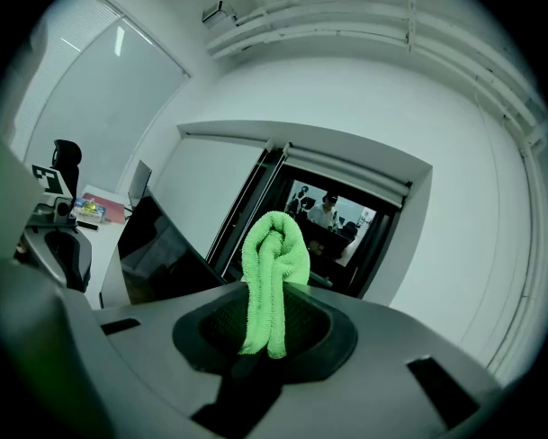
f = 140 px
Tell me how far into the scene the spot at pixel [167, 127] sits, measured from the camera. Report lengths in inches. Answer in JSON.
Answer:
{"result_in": 45}
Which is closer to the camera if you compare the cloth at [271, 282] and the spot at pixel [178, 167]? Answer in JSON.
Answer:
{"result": "cloth at [271, 282]"}
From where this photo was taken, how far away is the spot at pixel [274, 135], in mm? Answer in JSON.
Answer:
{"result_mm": 762}
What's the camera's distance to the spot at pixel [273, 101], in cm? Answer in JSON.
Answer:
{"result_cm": 69}
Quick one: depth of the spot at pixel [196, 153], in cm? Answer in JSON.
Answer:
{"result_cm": 110}
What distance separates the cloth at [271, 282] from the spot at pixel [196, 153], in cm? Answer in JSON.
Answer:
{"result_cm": 141}
